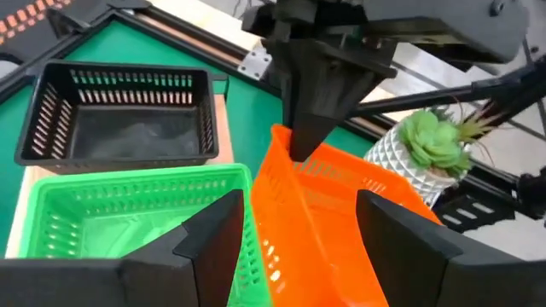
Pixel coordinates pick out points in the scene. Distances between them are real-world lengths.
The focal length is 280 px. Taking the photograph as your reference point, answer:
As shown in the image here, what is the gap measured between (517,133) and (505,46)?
2.606 metres

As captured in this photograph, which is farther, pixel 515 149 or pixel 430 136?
pixel 515 149

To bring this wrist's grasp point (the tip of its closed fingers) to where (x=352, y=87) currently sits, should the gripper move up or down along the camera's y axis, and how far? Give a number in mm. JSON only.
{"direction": "up", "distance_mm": 62}

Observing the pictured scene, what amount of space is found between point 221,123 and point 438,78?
8.262 ft

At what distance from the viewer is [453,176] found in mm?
416

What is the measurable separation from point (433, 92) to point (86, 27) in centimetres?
64.3

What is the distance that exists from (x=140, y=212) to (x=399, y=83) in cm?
228.8

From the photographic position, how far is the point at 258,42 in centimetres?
63.8

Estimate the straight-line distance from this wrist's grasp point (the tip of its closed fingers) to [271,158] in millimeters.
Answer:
68

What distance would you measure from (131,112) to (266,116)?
0.285 meters

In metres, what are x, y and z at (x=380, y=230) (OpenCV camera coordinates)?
(0.033, 0.023, 0.086)

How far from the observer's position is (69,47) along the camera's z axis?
50.7cm

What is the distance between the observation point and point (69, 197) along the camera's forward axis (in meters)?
0.205

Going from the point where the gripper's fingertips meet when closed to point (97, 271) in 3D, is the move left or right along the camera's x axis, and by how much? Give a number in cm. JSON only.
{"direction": "left", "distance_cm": 3.2}

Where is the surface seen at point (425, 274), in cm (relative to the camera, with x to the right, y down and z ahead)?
(3.6, 2.8, 6.5)

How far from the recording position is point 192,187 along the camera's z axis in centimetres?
23.9

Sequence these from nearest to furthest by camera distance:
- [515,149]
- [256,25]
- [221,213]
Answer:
[221,213] < [256,25] < [515,149]

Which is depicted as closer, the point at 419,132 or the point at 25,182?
the point at 25,182

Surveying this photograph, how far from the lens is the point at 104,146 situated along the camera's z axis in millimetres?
283

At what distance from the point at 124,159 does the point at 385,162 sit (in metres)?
0.389

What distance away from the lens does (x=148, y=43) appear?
569 mm

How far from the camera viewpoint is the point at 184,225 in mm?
74

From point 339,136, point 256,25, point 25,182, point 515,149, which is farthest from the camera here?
point 515,149

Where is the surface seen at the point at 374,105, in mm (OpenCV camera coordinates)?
(187, -97, 521)

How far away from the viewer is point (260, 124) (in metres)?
0.540

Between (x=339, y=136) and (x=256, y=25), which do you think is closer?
(x=256, y=25)

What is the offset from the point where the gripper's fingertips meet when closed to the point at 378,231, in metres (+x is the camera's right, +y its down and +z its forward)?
(0.023, 0.005, -0.023)
